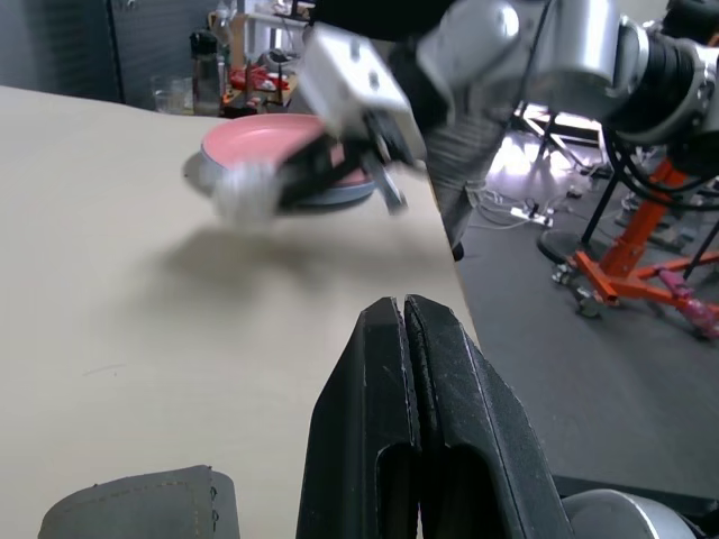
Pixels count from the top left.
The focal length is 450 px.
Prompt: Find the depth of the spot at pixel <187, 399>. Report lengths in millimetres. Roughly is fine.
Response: 214 millimetres

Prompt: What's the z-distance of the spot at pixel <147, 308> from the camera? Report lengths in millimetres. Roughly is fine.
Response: 263 millimetres

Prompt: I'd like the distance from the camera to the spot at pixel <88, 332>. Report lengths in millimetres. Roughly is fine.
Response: 240 millimetres

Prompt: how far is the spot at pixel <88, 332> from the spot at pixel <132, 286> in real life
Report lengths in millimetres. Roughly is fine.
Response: 43 millimetres

